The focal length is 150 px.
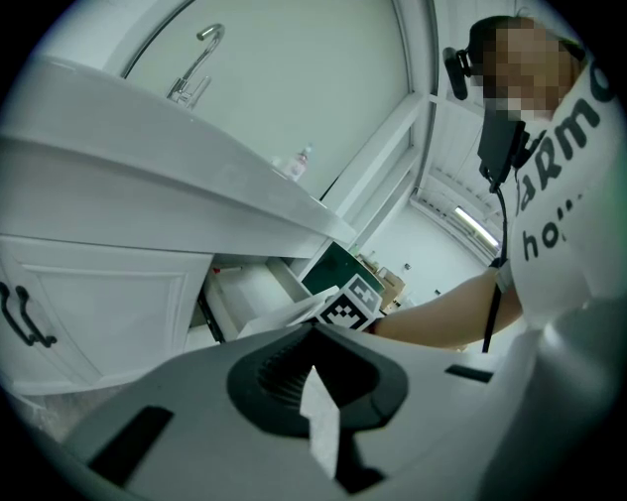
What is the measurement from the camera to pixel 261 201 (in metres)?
0.15

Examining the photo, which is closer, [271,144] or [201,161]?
[201,161]

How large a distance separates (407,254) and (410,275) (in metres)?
0.57

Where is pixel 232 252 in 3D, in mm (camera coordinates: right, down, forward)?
(-127, 3, 219)

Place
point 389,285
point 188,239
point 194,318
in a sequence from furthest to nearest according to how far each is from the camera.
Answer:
point 389,285 → point 194,318 → point 188,239

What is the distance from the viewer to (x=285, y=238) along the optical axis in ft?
0.96

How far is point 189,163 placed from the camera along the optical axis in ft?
0.27

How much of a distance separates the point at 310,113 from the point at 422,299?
14.889 ft

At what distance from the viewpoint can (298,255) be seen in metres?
0.38

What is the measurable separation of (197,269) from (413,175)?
144.05 inches

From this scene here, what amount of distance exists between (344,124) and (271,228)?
123.3 centimetres

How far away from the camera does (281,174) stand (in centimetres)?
14.9

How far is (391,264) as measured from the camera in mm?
3828

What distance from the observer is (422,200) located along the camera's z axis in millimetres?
3431

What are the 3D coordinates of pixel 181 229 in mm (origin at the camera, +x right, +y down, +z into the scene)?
(-149, -24, 136)

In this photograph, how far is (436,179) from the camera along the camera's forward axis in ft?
7.43

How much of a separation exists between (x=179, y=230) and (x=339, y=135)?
1.31 m

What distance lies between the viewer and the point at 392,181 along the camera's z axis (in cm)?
205.5

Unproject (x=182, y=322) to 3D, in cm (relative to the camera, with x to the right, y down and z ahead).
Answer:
(-26.3, 14.5, 22.4)

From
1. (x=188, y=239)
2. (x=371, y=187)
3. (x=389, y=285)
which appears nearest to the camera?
(x=188, y=239)

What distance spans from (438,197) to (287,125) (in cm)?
384.2

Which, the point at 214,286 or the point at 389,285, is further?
the point at 389,285

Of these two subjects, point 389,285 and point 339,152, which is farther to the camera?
point 389,285
